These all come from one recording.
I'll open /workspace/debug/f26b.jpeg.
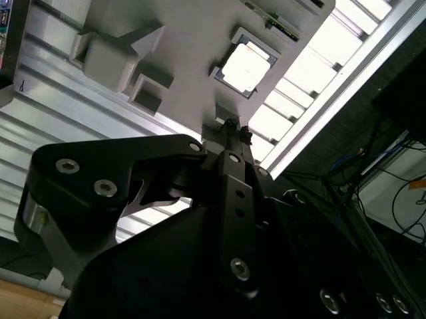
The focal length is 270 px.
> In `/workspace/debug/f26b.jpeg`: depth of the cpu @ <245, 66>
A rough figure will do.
29 centimetres
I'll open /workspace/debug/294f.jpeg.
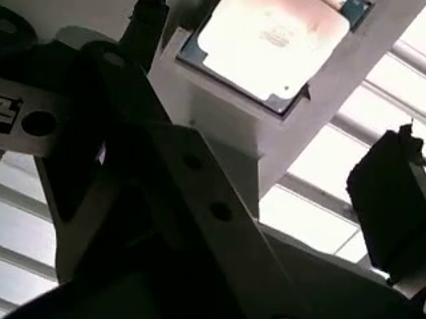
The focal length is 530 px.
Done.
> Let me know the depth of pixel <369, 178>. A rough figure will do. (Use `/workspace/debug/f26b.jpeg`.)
126 centimetres
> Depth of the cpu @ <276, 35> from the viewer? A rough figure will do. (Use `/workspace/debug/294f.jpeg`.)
18 centimetres
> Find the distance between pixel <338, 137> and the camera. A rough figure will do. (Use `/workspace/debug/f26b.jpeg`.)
129 centimetres
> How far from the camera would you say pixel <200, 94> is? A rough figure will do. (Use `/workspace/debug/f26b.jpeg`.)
32 centimetres
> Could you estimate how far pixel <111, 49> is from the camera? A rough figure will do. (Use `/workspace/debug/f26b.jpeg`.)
16 centimetres
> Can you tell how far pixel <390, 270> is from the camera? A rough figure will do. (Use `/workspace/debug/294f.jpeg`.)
12 centimetres
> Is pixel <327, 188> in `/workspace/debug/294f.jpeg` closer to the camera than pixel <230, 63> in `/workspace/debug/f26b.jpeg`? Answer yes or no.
Yes
